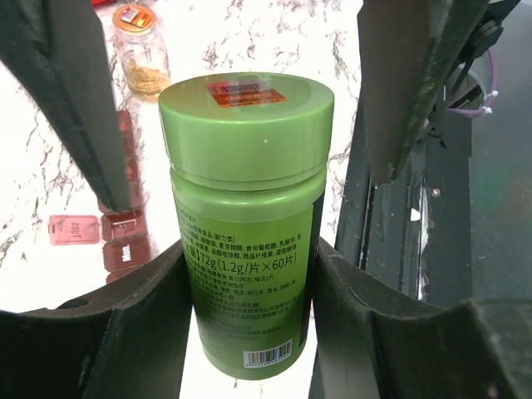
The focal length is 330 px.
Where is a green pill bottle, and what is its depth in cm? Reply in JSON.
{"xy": [248, 133], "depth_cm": 7.4}
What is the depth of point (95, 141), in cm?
8.4
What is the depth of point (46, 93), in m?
0.072
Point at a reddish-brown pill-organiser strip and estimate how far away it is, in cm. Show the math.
Position in the image: (67, 229)
Opposite edges: (74, 215), (74, 243)
Span in pixels = 243 - 215 = 28 px
Physical span ≈ 2.6 cm
Depth = focal length × physical span / span in pixels = 330 × 2.6 / 28 = 30.6 cm
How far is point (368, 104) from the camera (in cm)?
11.7
